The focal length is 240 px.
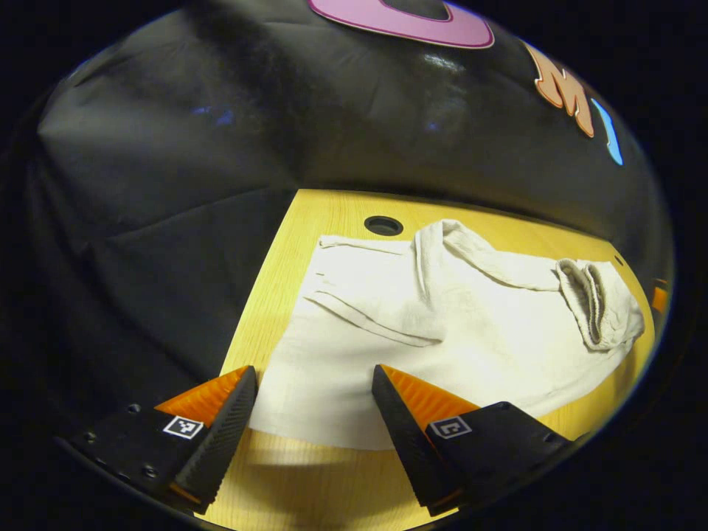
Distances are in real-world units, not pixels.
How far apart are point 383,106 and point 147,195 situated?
38.7 cm

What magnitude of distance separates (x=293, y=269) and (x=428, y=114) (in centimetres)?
32.2

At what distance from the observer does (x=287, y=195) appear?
1.310 ft

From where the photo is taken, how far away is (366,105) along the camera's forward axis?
26.8 cm

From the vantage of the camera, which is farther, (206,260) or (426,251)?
(206,260)

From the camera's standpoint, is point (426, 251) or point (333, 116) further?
point (333, 116)

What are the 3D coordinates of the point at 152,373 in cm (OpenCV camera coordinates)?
(-44.0, 28.1, 32.9)

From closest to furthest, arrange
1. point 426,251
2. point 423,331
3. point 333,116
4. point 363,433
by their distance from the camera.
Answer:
point 363,433
point 423,331
point 426,251
point 333,116

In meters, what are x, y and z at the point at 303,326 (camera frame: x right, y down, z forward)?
(-0.041, 0.058, 0.186)

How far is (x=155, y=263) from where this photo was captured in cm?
30.5

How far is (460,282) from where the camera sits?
0.228 meters

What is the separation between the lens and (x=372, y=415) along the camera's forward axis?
128mm

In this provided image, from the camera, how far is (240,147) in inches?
11.45

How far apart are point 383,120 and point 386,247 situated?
21.9 centimetres

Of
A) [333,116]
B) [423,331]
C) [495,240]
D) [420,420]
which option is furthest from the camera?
[495,240]

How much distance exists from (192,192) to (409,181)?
365 mm

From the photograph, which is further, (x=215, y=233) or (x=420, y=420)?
(x=215, y=233)

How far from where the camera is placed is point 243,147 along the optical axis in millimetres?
292

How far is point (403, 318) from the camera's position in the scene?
7.77 inches

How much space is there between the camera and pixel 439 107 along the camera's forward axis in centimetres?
26.2

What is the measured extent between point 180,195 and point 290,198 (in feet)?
0.649

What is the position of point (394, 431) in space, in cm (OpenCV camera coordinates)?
(2.6, 9.9, 9.5)

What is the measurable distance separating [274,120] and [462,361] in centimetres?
40.6
